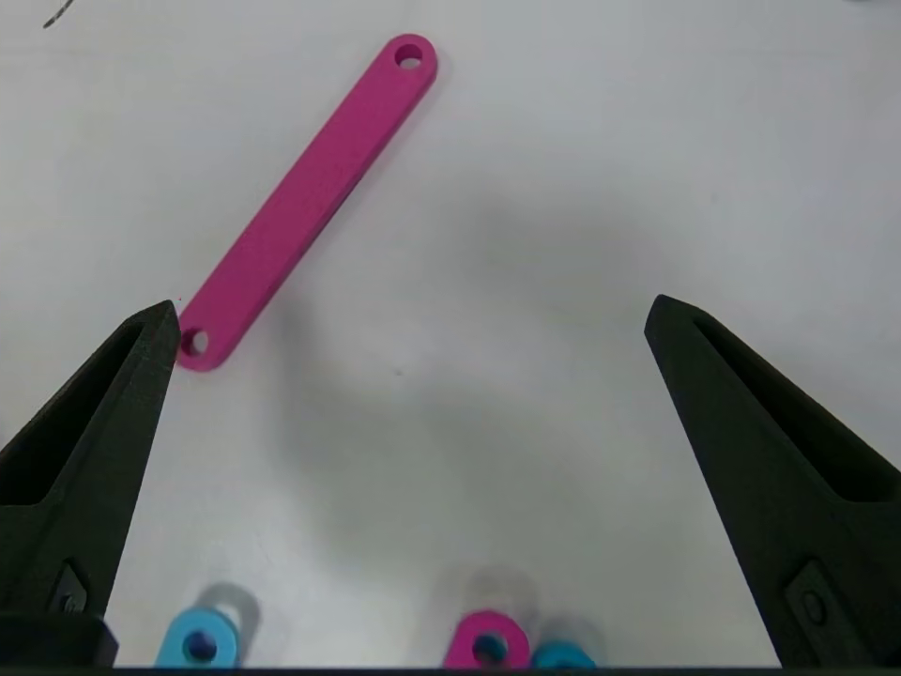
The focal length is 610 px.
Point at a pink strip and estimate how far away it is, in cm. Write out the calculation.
Pixel: (329, 167)
Edge pixels: (182, 364), (425, 39)
Size in the image = sqrt((425 - 182)^2 + (364 - 39)^2) = 406 px
Actual size ≈ 12.7 cm
Distance from the camera = focal length * actual size / size in the image = 610 * 12.7 / 406 = 19.1 cm
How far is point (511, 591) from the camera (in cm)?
16.8
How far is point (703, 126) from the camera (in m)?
0.188
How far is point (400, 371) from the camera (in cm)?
18.3
